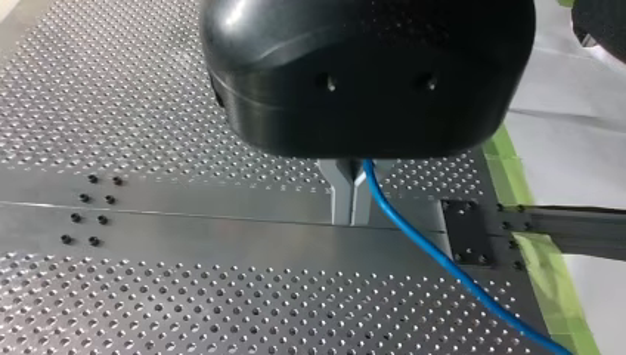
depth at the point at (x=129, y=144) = 24.0 inches
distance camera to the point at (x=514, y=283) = 21.0 inches
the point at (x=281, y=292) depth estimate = 19.4 inches
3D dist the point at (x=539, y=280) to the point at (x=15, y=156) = 26.4 inches
